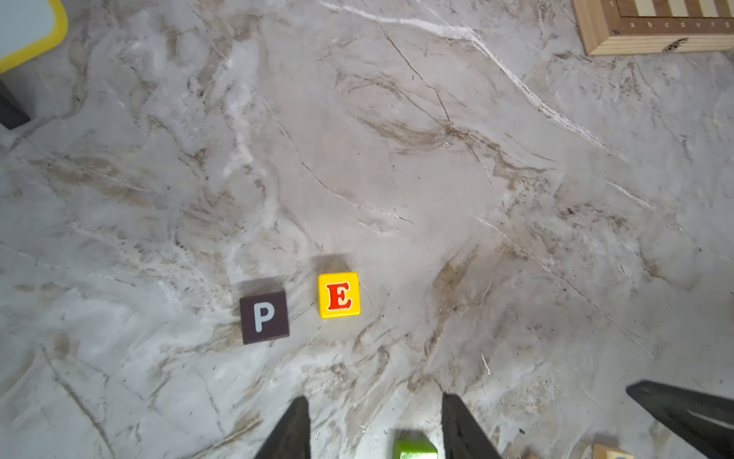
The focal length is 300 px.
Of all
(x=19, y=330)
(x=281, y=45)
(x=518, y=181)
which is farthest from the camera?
(x=518, y=181)

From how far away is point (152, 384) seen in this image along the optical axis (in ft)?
0.668

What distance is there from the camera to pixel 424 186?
0.871 feet

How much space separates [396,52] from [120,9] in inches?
8.37

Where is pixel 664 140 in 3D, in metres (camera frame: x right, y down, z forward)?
(0.339, -0.095, 0.335)

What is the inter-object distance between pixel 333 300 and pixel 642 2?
1.396ft

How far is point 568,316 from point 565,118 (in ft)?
0.619

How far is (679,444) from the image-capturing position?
0.280 m

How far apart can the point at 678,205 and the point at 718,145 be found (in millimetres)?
107

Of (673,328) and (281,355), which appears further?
(673,328)

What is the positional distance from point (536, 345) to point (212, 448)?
0.869 feet

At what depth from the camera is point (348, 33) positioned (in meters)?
0.273

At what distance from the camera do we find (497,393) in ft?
0.820

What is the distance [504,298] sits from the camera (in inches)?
10.42

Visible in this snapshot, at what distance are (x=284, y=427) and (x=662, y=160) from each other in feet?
1.476

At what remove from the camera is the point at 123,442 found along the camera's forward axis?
0.641 feet

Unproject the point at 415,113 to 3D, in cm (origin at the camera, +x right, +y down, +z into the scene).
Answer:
(4.4, -9.7, 27.5)

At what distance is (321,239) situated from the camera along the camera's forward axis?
0.789ft

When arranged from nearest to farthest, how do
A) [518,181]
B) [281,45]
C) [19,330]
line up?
[19,330]
[281,45]
[518,181]

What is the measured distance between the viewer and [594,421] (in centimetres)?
26.4

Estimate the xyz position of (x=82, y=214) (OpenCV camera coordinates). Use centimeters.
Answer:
(-18.8, -1.0, 21.1)

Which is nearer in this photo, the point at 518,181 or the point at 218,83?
the point at 218,83

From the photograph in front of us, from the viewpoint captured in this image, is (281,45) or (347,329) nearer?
(347,329)
